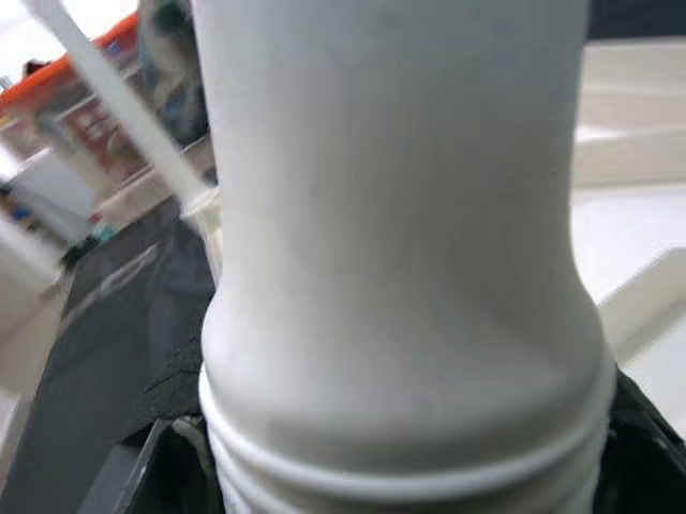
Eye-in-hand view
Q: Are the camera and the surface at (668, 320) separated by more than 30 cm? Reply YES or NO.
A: NO
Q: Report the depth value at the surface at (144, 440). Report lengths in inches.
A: ~2.5 in
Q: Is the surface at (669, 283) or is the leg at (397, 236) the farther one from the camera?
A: the surface at (669, 283)
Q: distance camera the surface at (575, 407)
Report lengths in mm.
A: ~62 mm
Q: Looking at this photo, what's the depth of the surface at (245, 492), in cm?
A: ~6.2 cm
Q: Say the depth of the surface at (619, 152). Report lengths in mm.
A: ~252 mm
